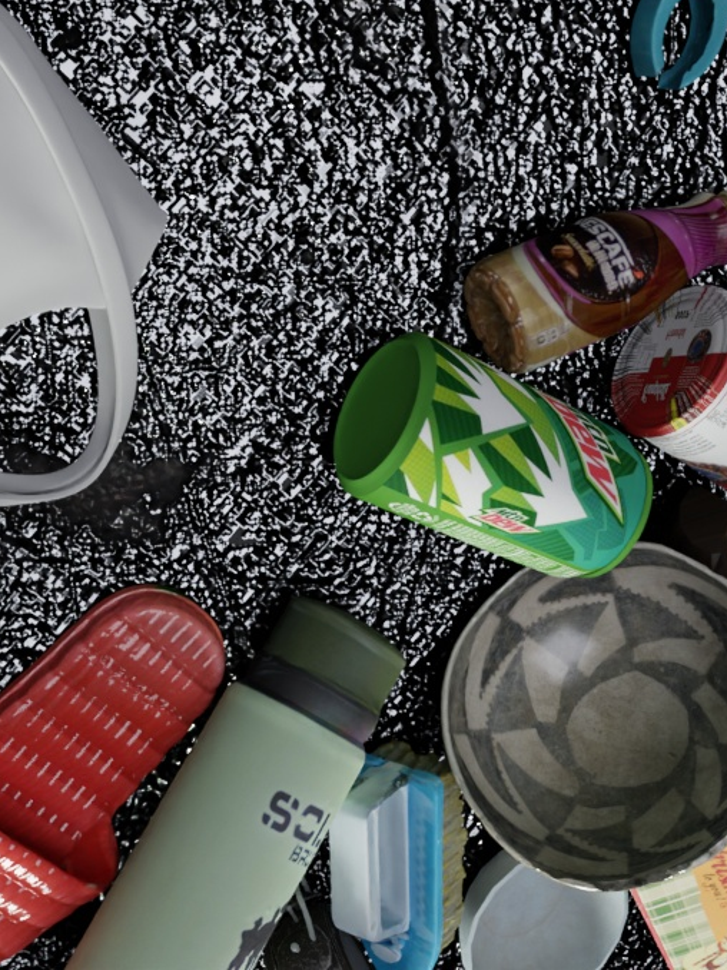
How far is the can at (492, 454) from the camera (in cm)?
64.4
